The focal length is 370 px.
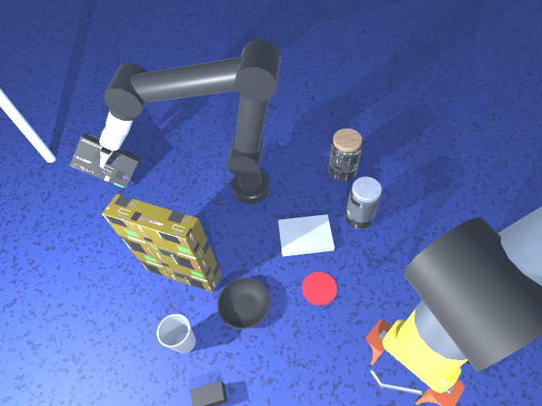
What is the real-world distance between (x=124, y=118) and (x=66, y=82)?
2.368 ft

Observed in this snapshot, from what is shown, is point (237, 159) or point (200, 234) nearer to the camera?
point (200, 234)

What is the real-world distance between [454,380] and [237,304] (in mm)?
589

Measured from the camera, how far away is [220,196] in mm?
1101

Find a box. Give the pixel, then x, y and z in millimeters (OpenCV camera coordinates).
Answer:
[112, 168], at (-442, -96, 1062)

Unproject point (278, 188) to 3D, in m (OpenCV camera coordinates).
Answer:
(0.024, -0.042, 1.105)

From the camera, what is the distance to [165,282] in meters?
0.957

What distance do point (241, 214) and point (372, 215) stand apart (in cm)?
36.3

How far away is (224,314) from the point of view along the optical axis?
2.890 ft

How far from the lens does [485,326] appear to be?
273mm

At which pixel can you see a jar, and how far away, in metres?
[363,202], 0.907 metres

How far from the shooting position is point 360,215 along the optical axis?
0.950m

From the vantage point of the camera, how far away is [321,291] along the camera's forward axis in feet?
2.999

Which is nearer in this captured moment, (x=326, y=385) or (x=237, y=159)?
(x=326, y=385)

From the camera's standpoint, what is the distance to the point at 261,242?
1.006m

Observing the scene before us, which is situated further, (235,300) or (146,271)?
(146,271)

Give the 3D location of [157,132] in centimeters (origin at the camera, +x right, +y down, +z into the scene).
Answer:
(-37.8, -23.7, 126.4)

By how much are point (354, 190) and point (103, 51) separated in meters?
1.239

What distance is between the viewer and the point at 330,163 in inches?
42.54

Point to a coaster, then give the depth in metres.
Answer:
[319,288], 0.918 metres
